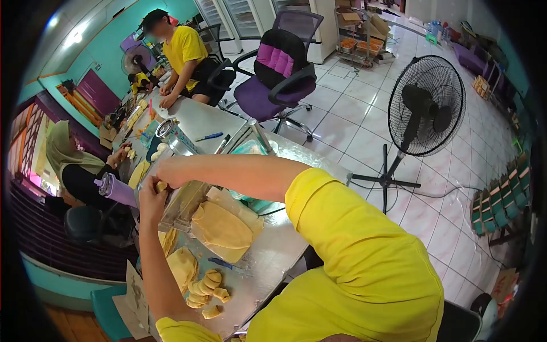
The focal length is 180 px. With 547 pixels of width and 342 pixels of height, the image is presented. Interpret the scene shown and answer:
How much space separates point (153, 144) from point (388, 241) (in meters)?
0.89

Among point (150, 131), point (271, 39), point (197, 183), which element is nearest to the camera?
point (197, 183)

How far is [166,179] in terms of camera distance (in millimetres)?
329

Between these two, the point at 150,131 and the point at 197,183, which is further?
the point at 150,131

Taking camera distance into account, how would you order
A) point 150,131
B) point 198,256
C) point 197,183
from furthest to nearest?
point 150,131 → point 198,256 → point 197,183

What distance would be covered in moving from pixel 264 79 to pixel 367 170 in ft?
3.01

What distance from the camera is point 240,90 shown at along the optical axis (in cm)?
111.8

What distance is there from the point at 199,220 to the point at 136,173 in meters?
0.57

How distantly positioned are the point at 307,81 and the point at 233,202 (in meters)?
0.84

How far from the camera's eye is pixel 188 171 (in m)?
0.32

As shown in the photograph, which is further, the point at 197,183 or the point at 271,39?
the point at 271,39

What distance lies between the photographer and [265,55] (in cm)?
96.7

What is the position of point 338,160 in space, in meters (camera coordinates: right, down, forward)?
(0.438, -0.088, 1.174)

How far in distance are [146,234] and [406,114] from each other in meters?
0.94

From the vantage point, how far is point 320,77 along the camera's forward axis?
5.229 feet

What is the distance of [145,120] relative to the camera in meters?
0.92

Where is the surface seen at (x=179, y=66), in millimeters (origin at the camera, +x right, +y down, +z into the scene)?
(-687, -751, 929)

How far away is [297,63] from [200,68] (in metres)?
0.73

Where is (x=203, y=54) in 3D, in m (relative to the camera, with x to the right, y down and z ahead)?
(-0.510, -0.834, 0.945)

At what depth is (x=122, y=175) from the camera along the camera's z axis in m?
0.79

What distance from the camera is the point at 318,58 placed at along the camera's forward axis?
5.207ft

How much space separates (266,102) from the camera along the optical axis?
96.4 cm
